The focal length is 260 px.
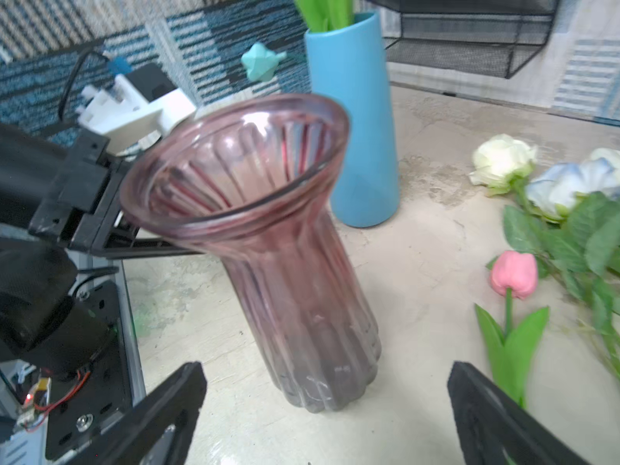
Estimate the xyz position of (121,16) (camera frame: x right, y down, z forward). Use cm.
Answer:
(-30.8, -33.1, 44.8)

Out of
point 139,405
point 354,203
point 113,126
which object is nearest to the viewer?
point 139,405

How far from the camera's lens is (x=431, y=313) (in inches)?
10.32

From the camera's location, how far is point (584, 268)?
0.231 meters

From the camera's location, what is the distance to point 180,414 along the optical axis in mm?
85

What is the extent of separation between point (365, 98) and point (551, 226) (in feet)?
0.821

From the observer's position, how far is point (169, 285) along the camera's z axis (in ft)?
1.255

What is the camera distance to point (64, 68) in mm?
441

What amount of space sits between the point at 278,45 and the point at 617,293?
685 mm

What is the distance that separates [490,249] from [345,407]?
23.0 centimetres

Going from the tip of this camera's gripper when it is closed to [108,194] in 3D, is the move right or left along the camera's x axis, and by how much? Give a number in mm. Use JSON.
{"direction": "left", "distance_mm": 127}

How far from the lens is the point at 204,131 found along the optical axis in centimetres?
14.5

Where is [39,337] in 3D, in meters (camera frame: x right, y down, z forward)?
(-0.258, 0.094, 0.269)

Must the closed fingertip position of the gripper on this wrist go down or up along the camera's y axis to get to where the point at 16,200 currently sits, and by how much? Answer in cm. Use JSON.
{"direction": "up", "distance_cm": 6.7}

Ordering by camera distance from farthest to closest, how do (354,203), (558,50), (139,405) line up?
(558,50) > (354,203) > (139,405)

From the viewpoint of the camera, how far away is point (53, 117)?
460 millimetres

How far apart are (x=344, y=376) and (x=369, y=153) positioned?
0.214 meters

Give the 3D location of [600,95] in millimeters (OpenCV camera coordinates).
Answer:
(489, -215, 405)

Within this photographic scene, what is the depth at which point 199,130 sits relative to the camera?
144mm

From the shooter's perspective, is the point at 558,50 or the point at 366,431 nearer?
the point at 366,431

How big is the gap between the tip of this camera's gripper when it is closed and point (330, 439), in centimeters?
16.2

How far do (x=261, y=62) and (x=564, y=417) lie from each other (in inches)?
19.48

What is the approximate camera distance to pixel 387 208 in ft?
1.129

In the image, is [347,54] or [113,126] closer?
[113,126]

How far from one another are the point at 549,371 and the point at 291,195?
10.44 inches

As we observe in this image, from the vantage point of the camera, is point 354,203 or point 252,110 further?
point 354,203

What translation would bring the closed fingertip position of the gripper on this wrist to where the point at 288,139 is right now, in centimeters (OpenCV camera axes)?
(-1.8, -9.8, 5.0)
